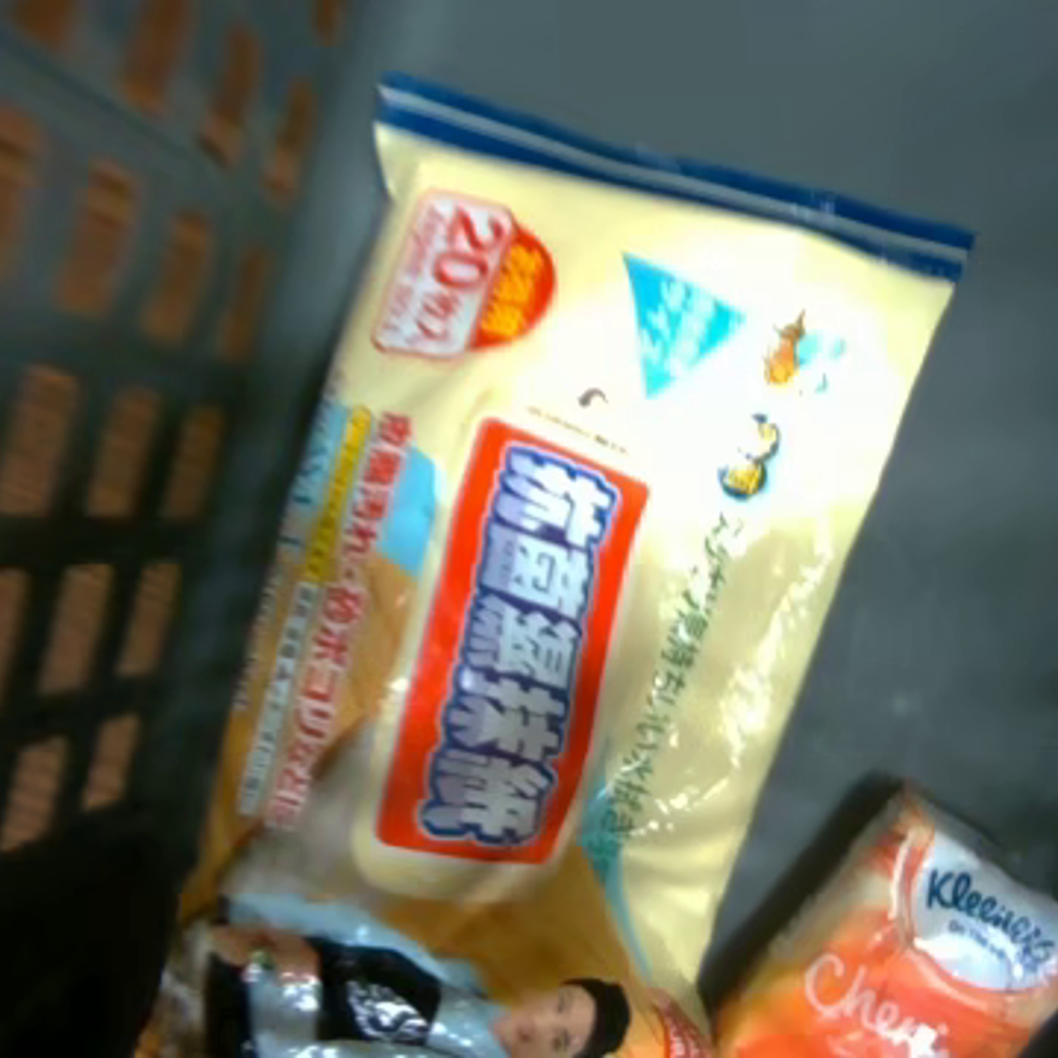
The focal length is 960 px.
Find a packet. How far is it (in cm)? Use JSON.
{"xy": [642, 324], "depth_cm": 20.8}
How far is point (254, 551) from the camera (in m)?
0.23
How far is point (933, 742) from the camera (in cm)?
23.2
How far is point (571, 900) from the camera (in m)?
0.20
